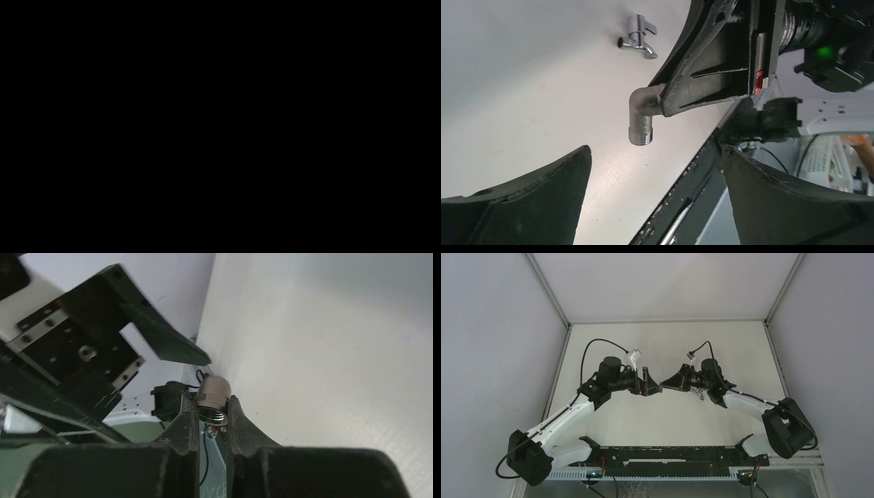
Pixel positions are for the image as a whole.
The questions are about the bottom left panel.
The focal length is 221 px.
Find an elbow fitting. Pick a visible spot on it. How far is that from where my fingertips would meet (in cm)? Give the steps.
Where the fingertips would meet: pixel (215, 400), depth ≈ 14.9 cm
Elbow fitting: pixel (214, 395), depth ≈ 13.1 cm
Forward = object depth - fingertip depth = 13.1 - 14.9 = -1.8 cm
Right of the fingertips ≈ -0.1 cm
Down from the fingertips ≈ -0.5 cm
Distance = √(forward² + right² + down²) = √((-1.8)² + (-0.1)² + (-0.5)²) = 1.9 cm
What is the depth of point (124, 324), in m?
0.214
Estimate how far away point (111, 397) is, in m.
0.210
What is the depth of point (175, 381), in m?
0.500
